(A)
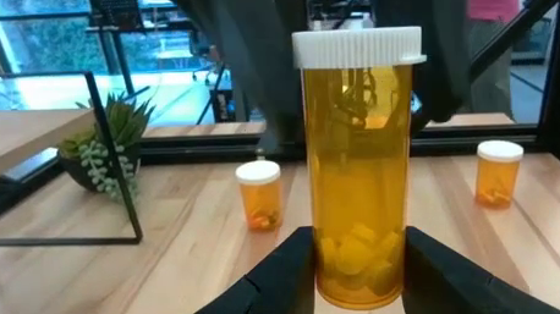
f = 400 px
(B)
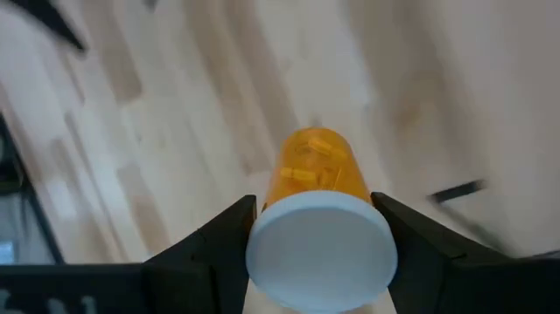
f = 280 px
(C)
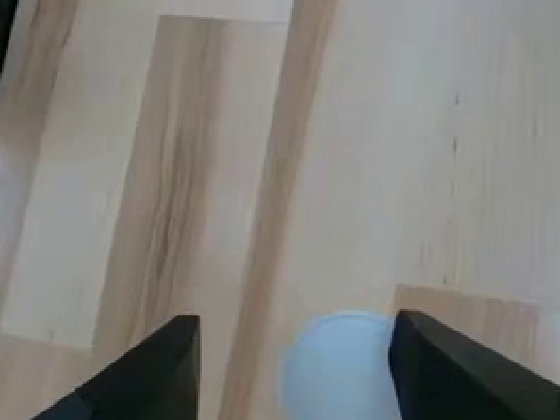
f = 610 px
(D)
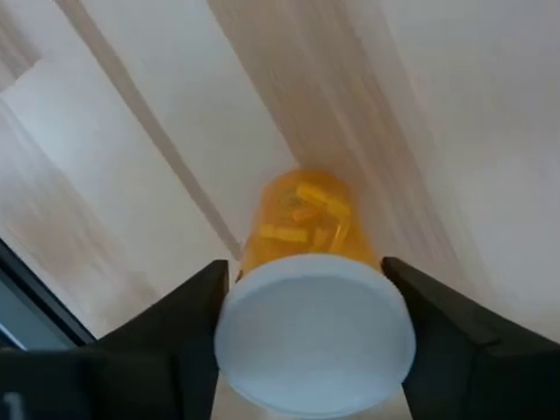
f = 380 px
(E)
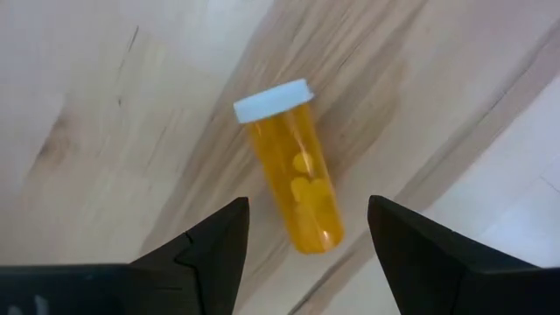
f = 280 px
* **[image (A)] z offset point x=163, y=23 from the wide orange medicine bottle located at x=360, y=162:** 351.2 centimetres
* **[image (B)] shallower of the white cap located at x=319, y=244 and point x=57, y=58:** the white cap located at x=319, y=244
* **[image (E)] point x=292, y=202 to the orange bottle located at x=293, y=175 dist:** 1.1 centimetres
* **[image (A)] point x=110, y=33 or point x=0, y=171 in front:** point x=0, y=171
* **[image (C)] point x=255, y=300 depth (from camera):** 17.9 centimetres
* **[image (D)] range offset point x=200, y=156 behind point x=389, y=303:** 6.4 centimetres
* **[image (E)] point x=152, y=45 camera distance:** 11.0 centimetres
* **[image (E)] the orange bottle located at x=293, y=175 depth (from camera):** 10.5 centimetres
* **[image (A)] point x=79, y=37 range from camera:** 376.4 centimetres
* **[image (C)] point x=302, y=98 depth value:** 18.8 centimetres
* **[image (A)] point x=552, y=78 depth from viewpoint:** 49.7 centimetres
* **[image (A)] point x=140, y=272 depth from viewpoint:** 38.1 centimetres
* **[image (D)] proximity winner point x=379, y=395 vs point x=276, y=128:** point x=379, y=395
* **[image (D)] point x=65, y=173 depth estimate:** 15.3 centimetres
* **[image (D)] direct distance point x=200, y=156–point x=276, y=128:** 3.1 centimetres
